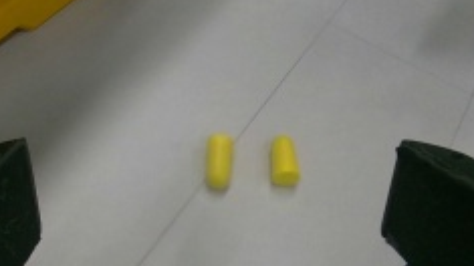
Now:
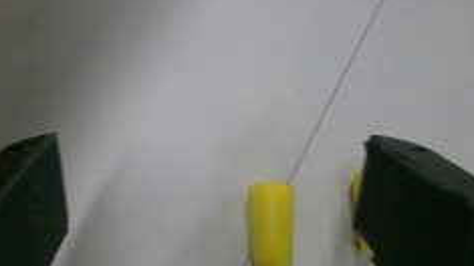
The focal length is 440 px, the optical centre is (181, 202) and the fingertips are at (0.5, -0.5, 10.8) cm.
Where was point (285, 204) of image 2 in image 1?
[227, 146]
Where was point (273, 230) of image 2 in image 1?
[218, 158]
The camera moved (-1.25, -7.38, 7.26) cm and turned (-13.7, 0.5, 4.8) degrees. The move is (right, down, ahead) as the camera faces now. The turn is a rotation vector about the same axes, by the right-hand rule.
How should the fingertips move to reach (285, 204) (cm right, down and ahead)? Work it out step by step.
Same point in image 1: (227, 146)
Lens distortion: small
Without the rotation = (227, 146) rotated by (13.7, -0.5, -4.8) degrees = (216, 30)
Parallax in y = 30 - 204 = -174 px
Pixels from centre = 30 - 202 = -172 px
Depth = (focal length × move down - pixels from centre × move ahead) / parallax = (440 × (-7.38) - (-172) × 7.26) / (-174) = (-3247.2 - (-1248.72)) / (-174) = -1998.48 / (-174) = 11.5 cm
Right of the camera = (x - centre x) × depth / focal length = (285 - 181) × 11.5 / 440 = 2.7 cm
Down from the camera = (y - centre y) × depth / focal length = (204 - 202) × 11.5 / 440 = 0.1 cm
Offset = (right, down, depth) - fingertips = (2.7, 0.1, 11.5) - (0.5, -0.5, 10.8) = (2.2, 0.6, 0.7) cm
Between the fingers? maybe
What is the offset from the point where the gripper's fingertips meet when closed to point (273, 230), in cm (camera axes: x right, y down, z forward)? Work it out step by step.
Same point in image 1: (218, 158)
Lens distortion: small
Without the rotation = (218, 158) rotated by (13.7, -0.5, -4.8) degrees = (207, 44)
Parallax in y = 44 - 230 = -186 px
Pixels from centre = 44 - 202 = -158 px
Depth = (focal length × move down - pixels from centre × move ahead) / parallax = (440 × (-7.38) - (-158) × 7.26) / (-186) = (-3247.2 - (-1147.08)) / (-186) = -2100.12 / (-186) = 11.3 cm
Right of the camera = (x - centre x) × depth / focal length = (273 - 181) × 11.3 / 440 = 2.4 cm
Down from the camera = (y - centre y) × depth / focal length = (230 - 202) × 11.3 / 440 = 0.7 cm
Offset = (right, down, depth) - fingertips = (2.4, 0.7, 11.3) - (0.5, -0.5, 10.8) = (1.9, 1.2, 0.5) cm
Between the fingers? maybe
